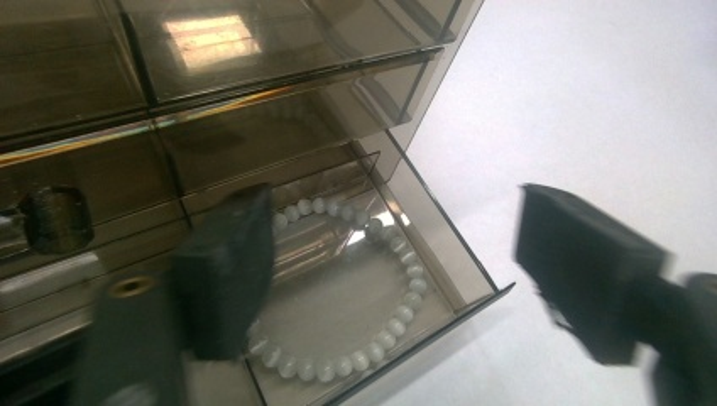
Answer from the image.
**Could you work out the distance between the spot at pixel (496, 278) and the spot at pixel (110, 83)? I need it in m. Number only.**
0.141

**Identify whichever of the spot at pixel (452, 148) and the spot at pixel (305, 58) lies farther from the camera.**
spot at pixel (452, 148)

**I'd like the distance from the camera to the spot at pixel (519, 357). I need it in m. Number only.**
0.134

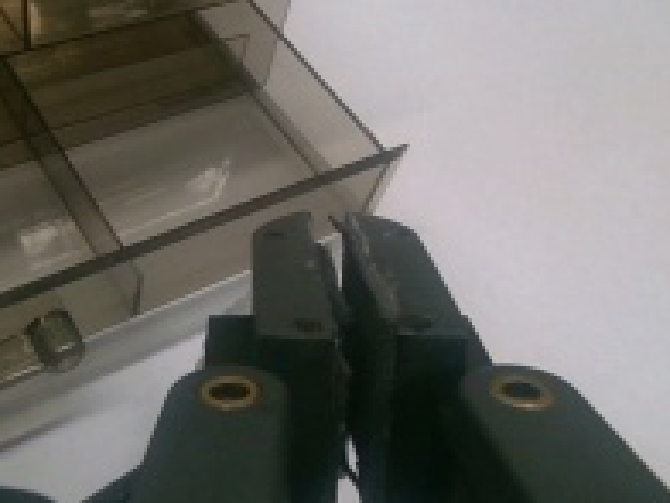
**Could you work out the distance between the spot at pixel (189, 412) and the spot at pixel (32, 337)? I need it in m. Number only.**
0.094

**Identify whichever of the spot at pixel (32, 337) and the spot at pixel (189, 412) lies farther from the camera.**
spot at pixel (32, 337)

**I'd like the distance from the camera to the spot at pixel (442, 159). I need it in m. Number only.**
0.250

